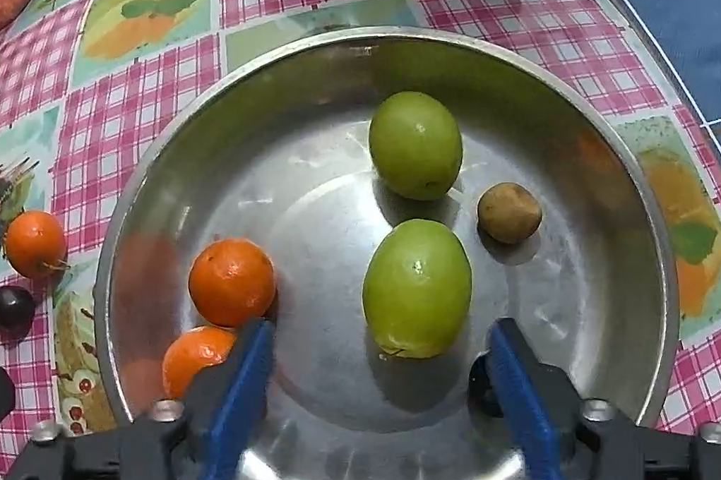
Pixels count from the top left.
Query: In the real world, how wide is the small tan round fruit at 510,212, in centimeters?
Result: Somewhere near 2.6 cm.
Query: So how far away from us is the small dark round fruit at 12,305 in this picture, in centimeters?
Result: 16.9 cm from the camera.
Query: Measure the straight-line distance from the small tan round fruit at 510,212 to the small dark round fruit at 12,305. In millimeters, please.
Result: Around 257 mm, point to point.
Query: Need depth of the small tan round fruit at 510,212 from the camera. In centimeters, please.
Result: It's 16.8 cm away.
